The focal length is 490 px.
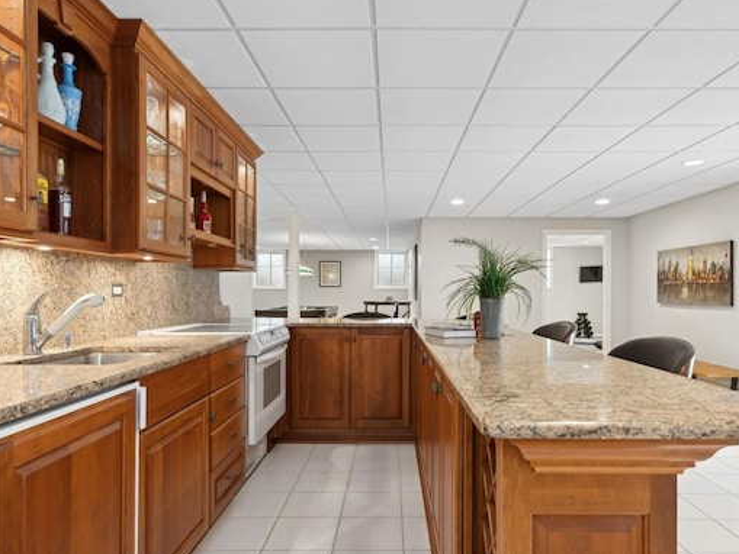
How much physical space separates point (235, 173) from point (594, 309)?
32.9 feet

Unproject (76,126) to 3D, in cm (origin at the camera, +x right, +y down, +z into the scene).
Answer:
(-120, -62, 209)

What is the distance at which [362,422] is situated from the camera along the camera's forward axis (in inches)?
150

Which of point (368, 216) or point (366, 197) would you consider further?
point (368, 216)

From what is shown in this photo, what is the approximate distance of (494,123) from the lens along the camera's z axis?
323 centimetres

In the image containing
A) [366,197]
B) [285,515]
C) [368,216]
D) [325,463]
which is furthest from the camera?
[368,216]

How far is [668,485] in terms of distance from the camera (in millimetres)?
1015

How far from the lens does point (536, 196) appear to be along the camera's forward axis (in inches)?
223

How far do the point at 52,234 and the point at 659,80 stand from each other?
114 inches

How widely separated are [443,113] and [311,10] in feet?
4.15

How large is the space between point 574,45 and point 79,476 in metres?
2.47

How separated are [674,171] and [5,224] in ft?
16.3

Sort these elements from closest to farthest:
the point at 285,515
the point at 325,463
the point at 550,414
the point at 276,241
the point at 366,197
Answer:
1. the point at 550,414
2. the point at 285,515
3. the point at 325,463
4. the point at 366,197
5. the point at 276,241

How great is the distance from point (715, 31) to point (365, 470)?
2972 mm

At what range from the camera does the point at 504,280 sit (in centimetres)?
242

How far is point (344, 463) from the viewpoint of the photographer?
3.34 meters

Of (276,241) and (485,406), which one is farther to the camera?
(276,241)

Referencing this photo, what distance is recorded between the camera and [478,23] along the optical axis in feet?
6.74

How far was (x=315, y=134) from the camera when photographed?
3.51 metres

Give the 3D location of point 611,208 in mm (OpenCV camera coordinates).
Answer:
(3230, -917, 6430)

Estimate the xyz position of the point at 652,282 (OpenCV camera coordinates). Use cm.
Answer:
(394, 7, 668)

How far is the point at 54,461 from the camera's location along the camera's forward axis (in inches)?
49.0

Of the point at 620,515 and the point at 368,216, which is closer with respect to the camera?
the point at 620,515
